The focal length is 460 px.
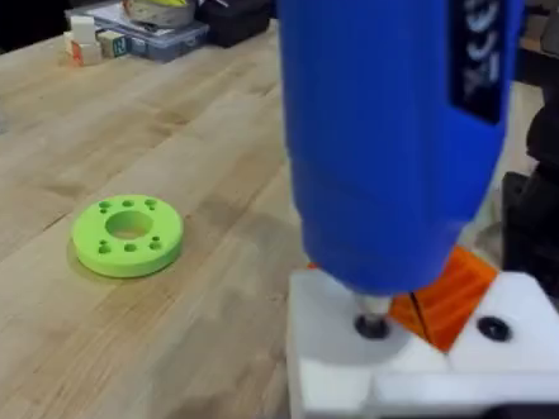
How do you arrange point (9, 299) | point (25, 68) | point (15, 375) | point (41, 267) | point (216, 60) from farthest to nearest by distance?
point (216, 60)
point (25, 68)
point (41, 267)
point (9, 299)
point (15, 375)

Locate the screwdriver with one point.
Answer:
(391,129)

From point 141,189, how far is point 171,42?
340 millimetres

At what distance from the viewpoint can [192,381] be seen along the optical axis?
0.981 ft

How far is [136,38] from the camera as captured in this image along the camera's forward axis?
0.694 m

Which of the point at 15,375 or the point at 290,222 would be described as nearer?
the point at 15,375

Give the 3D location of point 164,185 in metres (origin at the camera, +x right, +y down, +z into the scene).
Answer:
(-0.116, -0.024, 0.462)

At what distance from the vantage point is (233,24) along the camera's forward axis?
780 mm

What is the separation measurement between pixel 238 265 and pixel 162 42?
0.445 meters

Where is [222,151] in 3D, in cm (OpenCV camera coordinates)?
(-6.5, -6.7, 52.8)

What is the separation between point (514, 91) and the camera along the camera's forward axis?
0.816 metres

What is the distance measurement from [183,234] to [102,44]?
0.425 m

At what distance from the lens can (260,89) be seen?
0.682 m

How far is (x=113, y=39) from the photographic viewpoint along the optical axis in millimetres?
682

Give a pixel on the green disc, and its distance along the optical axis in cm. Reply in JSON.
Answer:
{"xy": [128, 236], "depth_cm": 39.2}

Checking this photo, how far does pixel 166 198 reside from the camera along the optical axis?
446mm

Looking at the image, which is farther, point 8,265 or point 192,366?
point 8,265

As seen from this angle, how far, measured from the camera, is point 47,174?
451 mm

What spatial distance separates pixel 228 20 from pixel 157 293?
1.826 feet

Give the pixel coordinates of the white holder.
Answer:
(427, 370)
